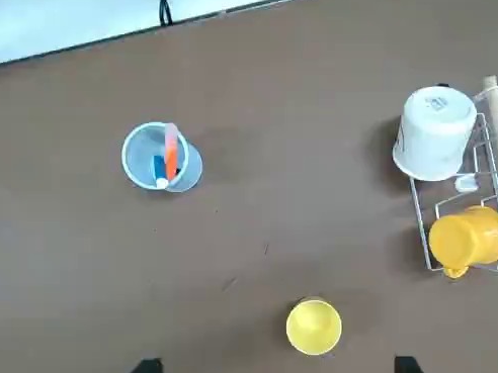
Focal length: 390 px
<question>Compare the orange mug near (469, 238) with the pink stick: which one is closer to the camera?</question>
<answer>the orange mug</answer>
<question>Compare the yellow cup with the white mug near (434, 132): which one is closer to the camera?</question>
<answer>the white mug</answer>
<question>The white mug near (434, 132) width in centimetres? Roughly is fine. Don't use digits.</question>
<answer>nine centimetres</answer>
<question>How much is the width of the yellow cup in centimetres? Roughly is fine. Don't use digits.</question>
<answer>eight centimetres</answer>
